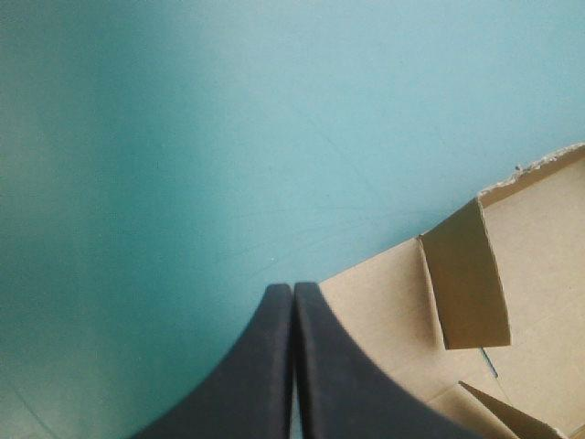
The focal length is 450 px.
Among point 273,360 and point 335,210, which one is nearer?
point 273,360

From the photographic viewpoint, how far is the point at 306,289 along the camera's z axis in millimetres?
112

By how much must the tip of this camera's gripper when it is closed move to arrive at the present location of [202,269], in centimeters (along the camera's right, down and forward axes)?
(-6.7, 2.4, 22.3)

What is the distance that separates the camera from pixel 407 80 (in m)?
0.41

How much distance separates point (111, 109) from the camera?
0.37 m

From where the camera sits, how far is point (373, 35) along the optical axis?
1.390 ft

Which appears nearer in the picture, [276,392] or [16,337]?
[276,392]

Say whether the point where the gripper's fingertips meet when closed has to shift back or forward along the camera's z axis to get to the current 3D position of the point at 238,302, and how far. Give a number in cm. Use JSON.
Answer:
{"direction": "forward", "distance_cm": 22.0}

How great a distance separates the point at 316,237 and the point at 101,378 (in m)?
0.18

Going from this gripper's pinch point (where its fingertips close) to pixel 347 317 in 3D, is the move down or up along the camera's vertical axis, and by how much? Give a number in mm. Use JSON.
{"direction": "down", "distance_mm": 60}

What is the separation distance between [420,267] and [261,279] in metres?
0.13

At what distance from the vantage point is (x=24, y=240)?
0.33m

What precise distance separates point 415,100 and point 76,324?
0.33 metres

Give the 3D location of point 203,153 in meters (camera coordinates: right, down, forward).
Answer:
(-0.070, -0.036, 0.369)

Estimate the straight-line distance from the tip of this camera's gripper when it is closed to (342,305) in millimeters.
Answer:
233

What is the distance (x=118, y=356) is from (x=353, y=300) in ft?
0.57

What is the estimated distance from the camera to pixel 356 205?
37.4 cm

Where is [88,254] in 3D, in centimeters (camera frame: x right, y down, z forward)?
(-14.8, 4.3, 33.6)

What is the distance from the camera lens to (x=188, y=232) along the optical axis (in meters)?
0.35

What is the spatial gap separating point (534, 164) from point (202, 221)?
0.29 metres

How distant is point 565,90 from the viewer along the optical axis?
0.43 meters

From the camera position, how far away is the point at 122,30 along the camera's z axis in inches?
15.38

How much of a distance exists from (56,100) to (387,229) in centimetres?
28.6

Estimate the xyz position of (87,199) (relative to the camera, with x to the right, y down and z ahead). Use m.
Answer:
(-0.153, 0.002, 0.347)

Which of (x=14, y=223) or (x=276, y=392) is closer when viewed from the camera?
(x=276, y=392)
